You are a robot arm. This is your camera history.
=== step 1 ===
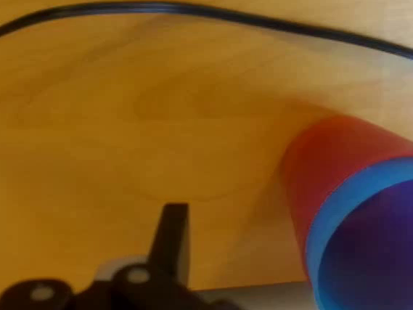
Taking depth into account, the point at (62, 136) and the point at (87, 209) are 0.044m apart.
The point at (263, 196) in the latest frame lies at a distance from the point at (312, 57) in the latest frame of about 0.084m.
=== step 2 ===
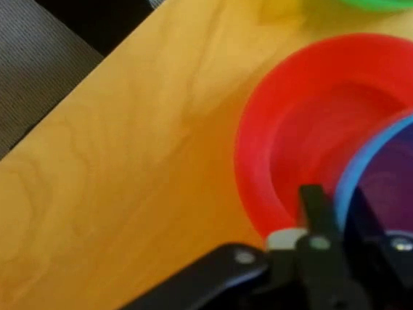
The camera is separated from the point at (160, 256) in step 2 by 0.306m.
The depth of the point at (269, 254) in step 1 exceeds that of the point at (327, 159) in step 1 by 0.086m.
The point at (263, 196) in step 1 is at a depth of 0.304m.
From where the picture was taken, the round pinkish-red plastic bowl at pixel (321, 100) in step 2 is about 0.292m away.
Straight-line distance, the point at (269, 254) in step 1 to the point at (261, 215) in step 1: 0.029m.
